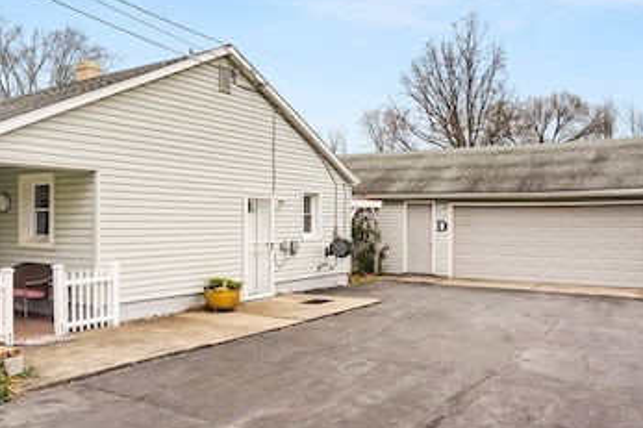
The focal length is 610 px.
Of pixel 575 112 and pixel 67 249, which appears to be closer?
pixel 67 249

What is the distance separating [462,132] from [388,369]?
3176cm

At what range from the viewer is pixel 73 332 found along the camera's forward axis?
8747 millimetres

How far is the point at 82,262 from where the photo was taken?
9620 mm

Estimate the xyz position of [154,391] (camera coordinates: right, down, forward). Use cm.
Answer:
(-176, 188, 625)

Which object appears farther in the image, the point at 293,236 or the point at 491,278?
the point at 491,278

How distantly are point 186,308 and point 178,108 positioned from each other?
3749 millimetres

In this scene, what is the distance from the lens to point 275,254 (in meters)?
13.9

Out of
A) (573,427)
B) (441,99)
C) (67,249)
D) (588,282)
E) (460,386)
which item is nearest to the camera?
(573,427)

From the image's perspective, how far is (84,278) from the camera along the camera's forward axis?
8.98m

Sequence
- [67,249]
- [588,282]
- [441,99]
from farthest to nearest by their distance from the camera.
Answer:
[441,99] → [588,282] → [67,249]

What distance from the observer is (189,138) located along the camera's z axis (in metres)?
11.5

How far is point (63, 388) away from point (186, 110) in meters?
6.45

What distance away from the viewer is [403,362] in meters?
8.07

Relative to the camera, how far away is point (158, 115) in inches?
421

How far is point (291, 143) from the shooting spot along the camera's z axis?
14550mm

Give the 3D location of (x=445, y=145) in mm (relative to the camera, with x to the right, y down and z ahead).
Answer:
(7017, -3990, 37655)

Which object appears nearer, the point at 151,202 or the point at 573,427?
the point at 573,427

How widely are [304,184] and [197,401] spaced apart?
9.42m

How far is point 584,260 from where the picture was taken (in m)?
17.8

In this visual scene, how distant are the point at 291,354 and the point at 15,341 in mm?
3844

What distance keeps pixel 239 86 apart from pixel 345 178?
488 cm

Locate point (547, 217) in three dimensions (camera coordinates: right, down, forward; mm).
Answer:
(6117, 115, 18313)
